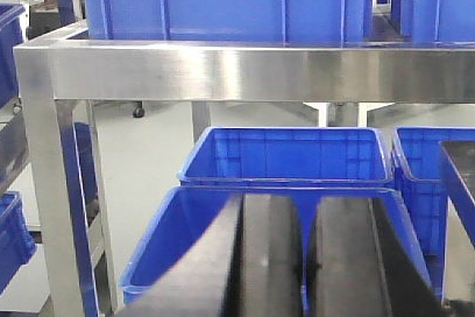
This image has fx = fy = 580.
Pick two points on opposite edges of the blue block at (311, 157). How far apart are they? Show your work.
Real span ≈ 41.9 cm
Opposite edges: (188, 157), (388, 157)
Span in pixels = 388 - 188 = 200 px
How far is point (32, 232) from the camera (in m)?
1.439
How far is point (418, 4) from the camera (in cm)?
64.3
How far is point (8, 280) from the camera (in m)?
1.272
